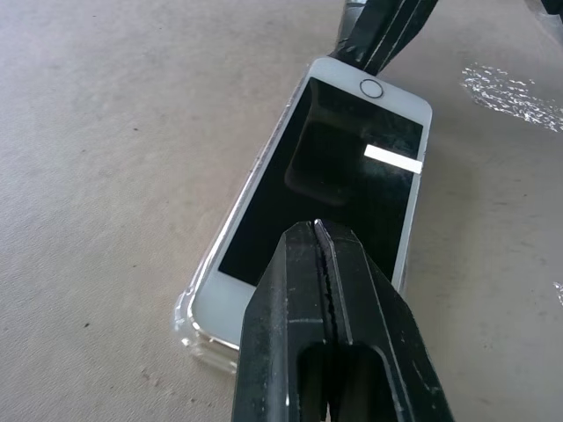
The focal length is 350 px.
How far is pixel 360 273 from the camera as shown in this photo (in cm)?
6.7

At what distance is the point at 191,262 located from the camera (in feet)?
0.348

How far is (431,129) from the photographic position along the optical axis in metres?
0.164

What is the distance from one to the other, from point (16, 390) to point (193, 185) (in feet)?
0.239

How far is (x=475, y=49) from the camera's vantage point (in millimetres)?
217

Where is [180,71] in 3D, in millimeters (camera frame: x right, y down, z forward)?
(-44, -61, 149)

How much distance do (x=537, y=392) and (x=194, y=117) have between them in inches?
5.96

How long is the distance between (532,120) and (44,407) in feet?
0.792

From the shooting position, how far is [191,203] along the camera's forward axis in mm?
117

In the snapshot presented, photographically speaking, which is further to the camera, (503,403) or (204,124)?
(204,124)

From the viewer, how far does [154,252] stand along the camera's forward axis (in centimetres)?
10.6

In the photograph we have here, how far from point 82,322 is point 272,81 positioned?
0.398ft

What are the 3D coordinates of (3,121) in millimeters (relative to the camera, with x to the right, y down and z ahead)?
(-97, -32, 119)

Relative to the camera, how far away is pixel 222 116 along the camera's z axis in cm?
14.0

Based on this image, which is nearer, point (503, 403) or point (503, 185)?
point (503, 403)

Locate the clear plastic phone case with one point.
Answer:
(204, 338)

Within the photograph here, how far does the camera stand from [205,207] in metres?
0.117

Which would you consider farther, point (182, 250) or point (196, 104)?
point (196, 104)
